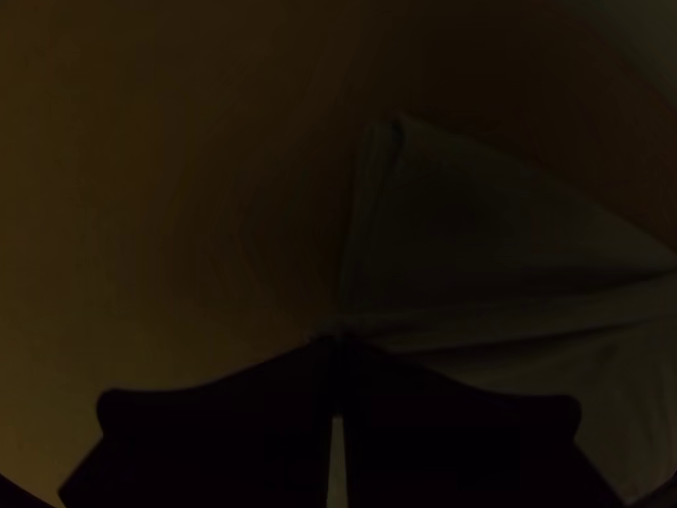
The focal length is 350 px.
### Which of the spot at pixel (94, 329) and the spot at pixel (515, 294) is at the greater distance from the camera?
The spot at pixel (515, 294)

### what is the distance from camera to the spot at pixel (430, 13) minus the distance to the spot at pixel (236, 273)
Approx. 39 millimeters

### Between the spot at pixel (515, 294) and the spot at pixel (430, 13), what's the distance?
Approx. 169 millimeters

### How far away does the spot at pixel (97, 345) sit from the point where this was shot?
Approx. 113 millimeters

### Which is the more distant of the spot at pixel (347, 121) and the spot at pixel (599, 196)?
The spot at pixel (599, 196)

### Distance between the spot at pixel (347, 121) and the spot at pixel (97, 345) please
Approx. 144 millimeters

